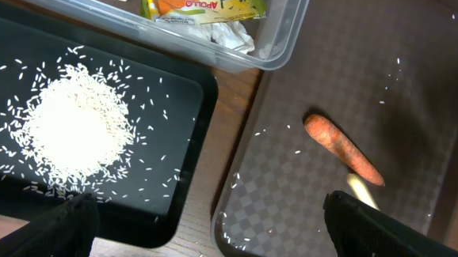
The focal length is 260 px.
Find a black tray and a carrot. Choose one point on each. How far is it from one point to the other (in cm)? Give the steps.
Black tray: at (34, 39), depth: about 27.0 cm
Carrot: at (322, 130), depth: about 30.2 cm
Gap in the image plane: about 33.4 cm
Depth gap = 30.2 - 27.0 = 3.2 cm
Total distance = sqrt(gap in the image plane^2 + depth gap^2) = sqrt(33.4^2 + 3.2^2) = 33.6 cm
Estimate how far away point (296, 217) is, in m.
0.31
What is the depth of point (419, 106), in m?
0.34
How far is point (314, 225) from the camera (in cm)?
31.6
